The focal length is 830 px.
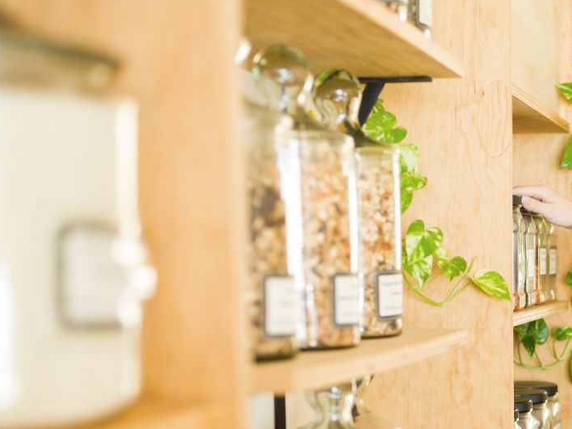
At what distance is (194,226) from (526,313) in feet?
4.10

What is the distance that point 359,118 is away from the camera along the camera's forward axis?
1.36 meters

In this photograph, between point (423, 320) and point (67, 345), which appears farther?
point (423, 320)

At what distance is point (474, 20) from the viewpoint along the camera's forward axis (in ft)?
4.97

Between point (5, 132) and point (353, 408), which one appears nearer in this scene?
point (5, 132)

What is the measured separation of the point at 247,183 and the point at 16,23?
0.98ft

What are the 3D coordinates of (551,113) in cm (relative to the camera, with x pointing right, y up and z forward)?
(65, 25, 200)

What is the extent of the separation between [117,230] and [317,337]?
445 millimetres

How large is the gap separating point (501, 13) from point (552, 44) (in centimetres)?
81

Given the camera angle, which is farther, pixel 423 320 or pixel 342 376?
pixel 423 320

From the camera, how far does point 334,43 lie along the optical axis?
3.56ft

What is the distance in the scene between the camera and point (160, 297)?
64cm

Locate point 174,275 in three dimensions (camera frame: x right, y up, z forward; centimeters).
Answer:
(-9, -5, 63)

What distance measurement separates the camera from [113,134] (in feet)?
1.81

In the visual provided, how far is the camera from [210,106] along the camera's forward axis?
2.02ft

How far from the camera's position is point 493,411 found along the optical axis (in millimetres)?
1491

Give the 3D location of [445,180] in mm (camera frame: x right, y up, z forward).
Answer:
(295, 63, 1524)

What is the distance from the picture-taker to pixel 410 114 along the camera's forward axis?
5.06 feet

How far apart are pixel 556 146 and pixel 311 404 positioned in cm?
145

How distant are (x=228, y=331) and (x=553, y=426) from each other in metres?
1.61

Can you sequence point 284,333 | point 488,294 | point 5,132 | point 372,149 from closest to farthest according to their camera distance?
point 5,132 → point 284,333 → point 372,149 → point 488,294

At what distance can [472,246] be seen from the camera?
1.51 meters

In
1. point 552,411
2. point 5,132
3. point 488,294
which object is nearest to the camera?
point 5,132
